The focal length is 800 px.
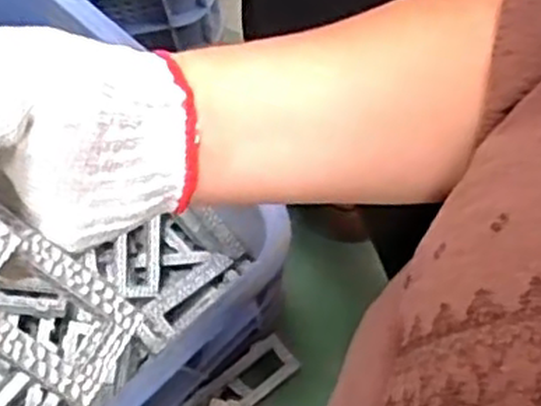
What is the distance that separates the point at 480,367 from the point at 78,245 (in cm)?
15.0

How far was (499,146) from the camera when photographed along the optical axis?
271 mm

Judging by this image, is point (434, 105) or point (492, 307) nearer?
point (492, 307)

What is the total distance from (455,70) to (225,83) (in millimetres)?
87

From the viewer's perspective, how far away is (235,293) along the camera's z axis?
531 millimetres

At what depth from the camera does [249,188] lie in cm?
30.6

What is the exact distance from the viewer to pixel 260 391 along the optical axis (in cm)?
75.7

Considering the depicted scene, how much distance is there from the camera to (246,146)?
29.5cm

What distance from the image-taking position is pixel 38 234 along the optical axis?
0.922ft

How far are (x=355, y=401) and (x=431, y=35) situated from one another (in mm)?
155

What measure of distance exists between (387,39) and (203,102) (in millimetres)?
79

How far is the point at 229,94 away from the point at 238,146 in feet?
0.064

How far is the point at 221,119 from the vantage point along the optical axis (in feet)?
0.956

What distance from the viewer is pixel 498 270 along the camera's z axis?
218 millimetres

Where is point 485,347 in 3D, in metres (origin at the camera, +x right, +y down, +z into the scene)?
(0.057, 0.038, 0.211)

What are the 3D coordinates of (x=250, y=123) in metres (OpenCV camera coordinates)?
(-0.007, -0.029, 0.295)

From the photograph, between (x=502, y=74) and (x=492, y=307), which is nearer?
(x=492, y=307)

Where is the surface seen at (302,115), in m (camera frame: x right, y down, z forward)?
(0.012, -0.033, 0.298)

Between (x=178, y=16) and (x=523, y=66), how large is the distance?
0.550 m

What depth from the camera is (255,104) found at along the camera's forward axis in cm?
29.7
